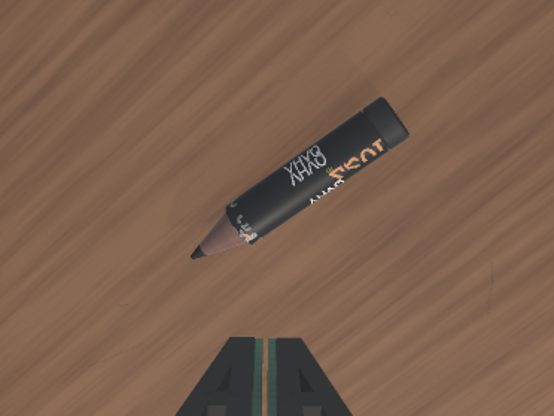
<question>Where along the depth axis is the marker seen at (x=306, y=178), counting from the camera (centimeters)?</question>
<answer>21.4 centimeters.</answer>
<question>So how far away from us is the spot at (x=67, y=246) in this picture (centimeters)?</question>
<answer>24.3 centimeters.</answer>
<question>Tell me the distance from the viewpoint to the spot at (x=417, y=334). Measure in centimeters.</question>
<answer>24.9 centimeters.</answer>
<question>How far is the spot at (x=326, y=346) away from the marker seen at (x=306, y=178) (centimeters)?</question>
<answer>7.6 centimeters.</answer>
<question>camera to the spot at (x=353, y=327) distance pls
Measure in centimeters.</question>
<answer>24.9 centimeters.</answer>
